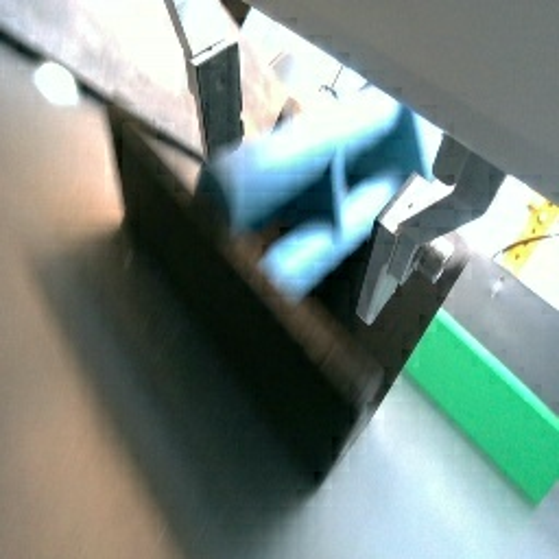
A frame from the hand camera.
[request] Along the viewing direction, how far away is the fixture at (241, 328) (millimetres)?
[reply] 106 millimetres
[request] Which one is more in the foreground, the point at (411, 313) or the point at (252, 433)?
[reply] the point at (252, 433)
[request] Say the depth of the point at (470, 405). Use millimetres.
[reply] 282 millimetres
